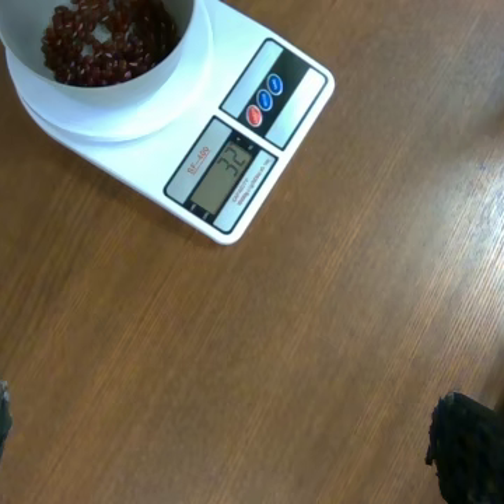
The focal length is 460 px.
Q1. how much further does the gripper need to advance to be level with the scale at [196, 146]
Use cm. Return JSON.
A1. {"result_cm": 25.0}

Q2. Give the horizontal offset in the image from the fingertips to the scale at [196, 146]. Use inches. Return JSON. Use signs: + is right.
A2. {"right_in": -0.9}

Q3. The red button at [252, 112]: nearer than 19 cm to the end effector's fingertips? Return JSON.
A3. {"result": false}

